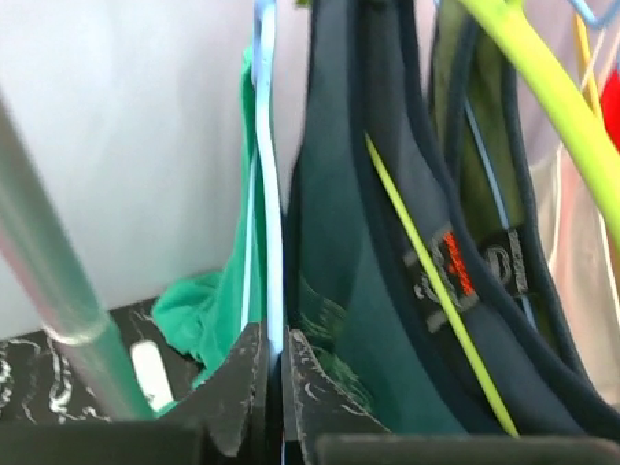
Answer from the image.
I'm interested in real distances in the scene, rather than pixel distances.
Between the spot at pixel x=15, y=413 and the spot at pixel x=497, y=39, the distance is fifty-eight centimetres.
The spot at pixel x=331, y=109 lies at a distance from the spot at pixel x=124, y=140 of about twenty-four centimetres.
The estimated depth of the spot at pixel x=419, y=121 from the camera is twenty-six centimetres.
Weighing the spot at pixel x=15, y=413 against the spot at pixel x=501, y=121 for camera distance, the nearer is the spot at pixel x=501, y=121.
